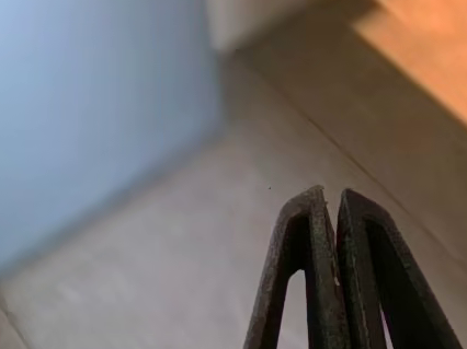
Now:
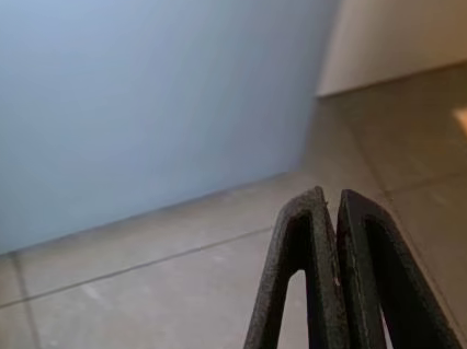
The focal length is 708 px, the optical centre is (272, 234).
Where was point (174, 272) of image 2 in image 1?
[140, 252]
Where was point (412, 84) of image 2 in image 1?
[306, 15]
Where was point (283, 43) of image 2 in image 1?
[162, 7]
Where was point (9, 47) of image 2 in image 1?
out of view
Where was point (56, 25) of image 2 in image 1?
out of view
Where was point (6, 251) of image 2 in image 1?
out of view
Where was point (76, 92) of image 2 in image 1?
out of view
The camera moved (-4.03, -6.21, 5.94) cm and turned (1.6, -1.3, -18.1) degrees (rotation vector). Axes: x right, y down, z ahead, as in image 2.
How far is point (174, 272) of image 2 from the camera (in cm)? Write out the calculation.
Same point in image 1: (140, 252)
Lens distortion: small
Without the rotation = (140, 252) rotated by (-1.6, 1.3, 18.1) degrees = (154, 232)
Parallax in y = 232 - 272 = -40 px
Pixels from centre = 232 - 234 = -2 px
Depth = (focal length * move down - pixels from centre * move ahead) / parallax = (708 * (-6.21) - (-2) * 5.94) / (-40) = (-4396.68 - (-11.88)) / (-40) = -4384.8 / (-40) = 109.6 cm
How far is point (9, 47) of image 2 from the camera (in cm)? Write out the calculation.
Same point in image 1: out of view, so can't triangulate
Depth by eye: about 71.9 cm
